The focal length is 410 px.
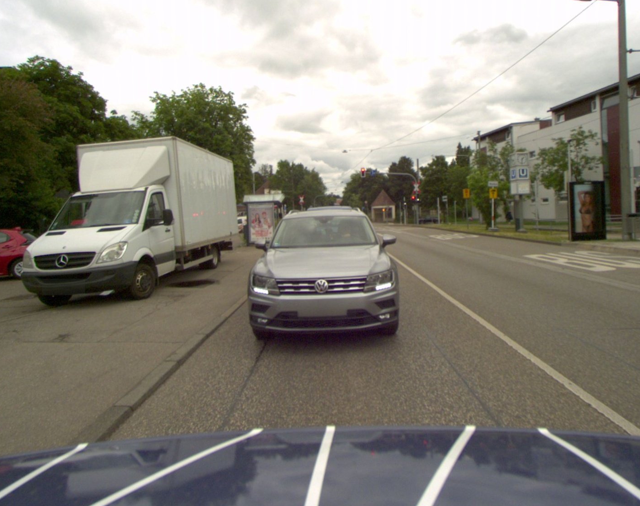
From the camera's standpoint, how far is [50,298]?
7.13 m

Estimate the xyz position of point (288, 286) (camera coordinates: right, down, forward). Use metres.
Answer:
(-0.34, 0.36, 4.62)

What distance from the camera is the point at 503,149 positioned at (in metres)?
46.9

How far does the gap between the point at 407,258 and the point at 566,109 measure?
3183 centimetres

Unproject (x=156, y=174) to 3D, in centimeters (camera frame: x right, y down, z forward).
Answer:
(-354, -172, 896)

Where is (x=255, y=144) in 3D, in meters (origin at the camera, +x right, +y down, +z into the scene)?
(-7.92, -13.46, 50.38)

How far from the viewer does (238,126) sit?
163 feet

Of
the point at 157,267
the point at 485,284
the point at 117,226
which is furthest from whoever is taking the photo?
the point at 485,284

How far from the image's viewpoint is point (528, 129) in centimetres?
4456

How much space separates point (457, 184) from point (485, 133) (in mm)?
8398

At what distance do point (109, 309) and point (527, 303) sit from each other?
7697 millimetres

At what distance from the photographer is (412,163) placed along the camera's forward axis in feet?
249

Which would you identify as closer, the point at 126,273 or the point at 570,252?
the point at 126,273

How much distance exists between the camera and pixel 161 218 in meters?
8.31

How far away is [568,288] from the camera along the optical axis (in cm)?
867

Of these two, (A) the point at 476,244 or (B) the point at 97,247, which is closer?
(B) the point at 97,247

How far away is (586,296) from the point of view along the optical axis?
794cm

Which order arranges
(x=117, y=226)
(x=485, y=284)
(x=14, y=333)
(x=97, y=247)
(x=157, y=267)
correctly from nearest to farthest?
(x=14, y=333) → (x=97, y=247) → (x=117, y=226) → (x=157, y=267) → (x=485, y=284)

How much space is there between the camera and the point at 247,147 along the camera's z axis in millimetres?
48954

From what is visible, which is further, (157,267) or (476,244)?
(476,244)

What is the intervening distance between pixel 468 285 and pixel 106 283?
7225 millimetres

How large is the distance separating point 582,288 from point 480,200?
61.3 feet

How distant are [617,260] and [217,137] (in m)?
39.4
